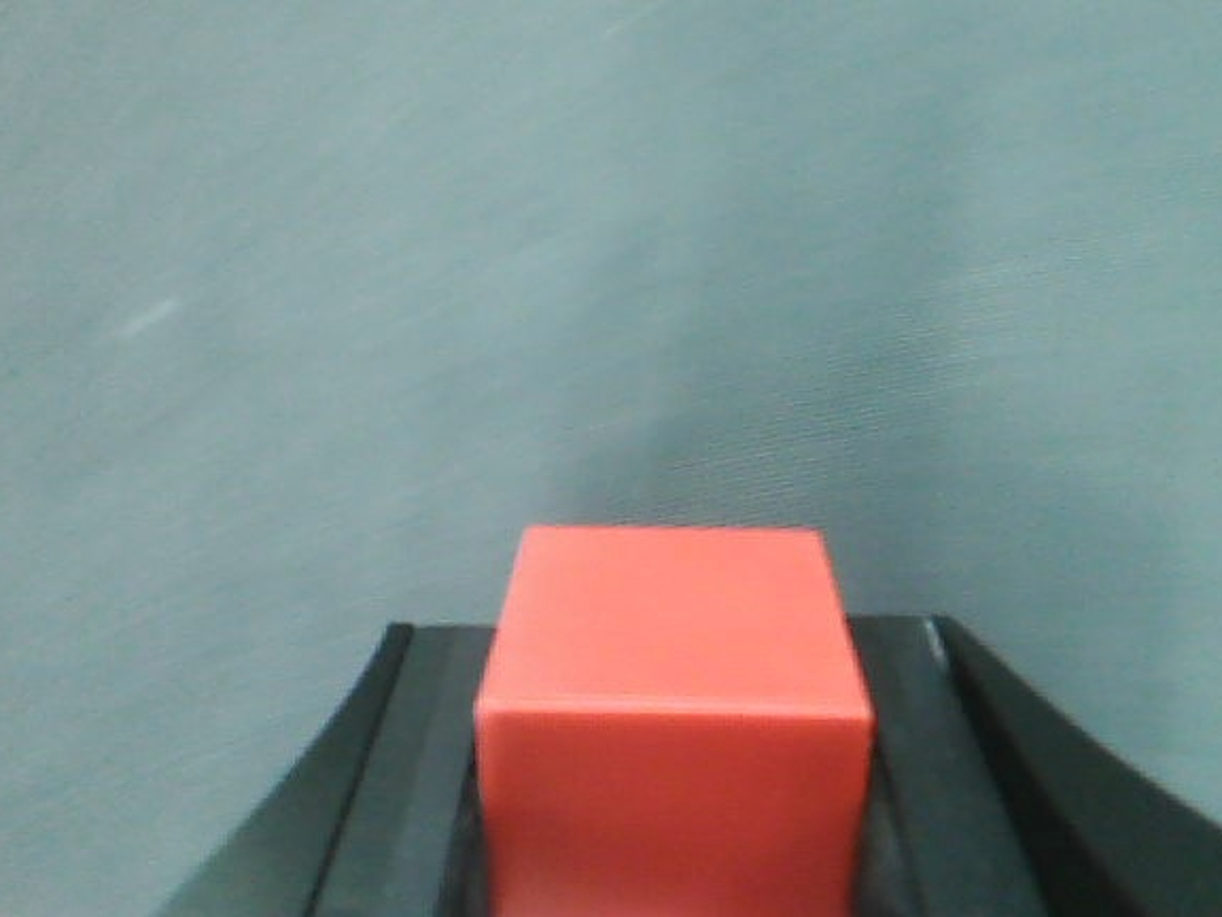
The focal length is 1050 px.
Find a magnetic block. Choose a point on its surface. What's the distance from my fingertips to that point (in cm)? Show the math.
Where the fingertips would meet: at (658, 668), depth ≈ 12.0 cm
Magnetic block: at (673, 712), depth ≈ 8.6 cm
Ahead = object depth − fingertip depth = 8.6 − 12.0 = -3.4 cm
Right of the fingertips ≈ 0.1 cm
Down from the fingertips ≈ -0.5 cm
Total distance = √(ahead² + right² + down²) = √((-3.4)² + 0.1² + (-0.5)²) = 3.4 cm
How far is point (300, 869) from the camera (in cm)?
7.6
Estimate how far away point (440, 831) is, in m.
0.097
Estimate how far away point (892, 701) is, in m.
0.110
